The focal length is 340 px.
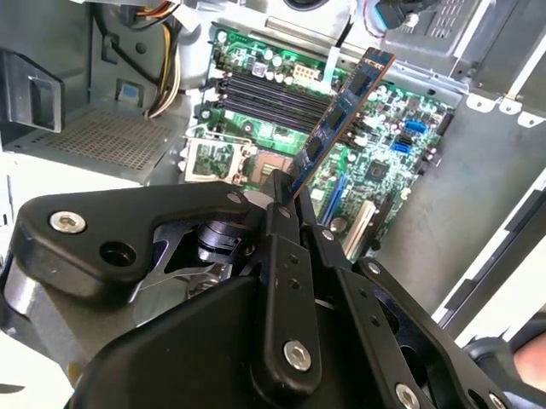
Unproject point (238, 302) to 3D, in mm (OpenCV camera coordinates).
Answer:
(-8, 23, 78)

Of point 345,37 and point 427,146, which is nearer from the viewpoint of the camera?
point 345,37

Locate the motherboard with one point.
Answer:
(389, 145)

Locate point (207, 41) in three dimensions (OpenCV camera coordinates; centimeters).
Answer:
(-5.9, -14.9, 30.8)

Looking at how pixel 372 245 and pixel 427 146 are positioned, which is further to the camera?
pixel 372 245

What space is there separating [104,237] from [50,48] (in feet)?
0.748

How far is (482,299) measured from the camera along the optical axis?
0.811ft

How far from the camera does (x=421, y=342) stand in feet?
0.310

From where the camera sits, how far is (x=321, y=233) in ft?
0.407

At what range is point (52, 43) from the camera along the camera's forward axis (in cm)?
23.1

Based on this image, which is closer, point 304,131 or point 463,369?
point 463,369

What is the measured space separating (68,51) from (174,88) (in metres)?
0.087

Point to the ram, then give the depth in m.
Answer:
(340, 115), 0.132 m

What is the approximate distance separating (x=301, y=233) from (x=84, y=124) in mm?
221

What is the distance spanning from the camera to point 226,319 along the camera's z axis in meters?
0.072

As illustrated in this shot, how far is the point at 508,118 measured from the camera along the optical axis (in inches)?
10.65

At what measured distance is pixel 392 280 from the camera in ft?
0.373

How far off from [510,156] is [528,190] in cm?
6.1

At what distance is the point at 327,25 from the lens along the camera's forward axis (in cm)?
30.7
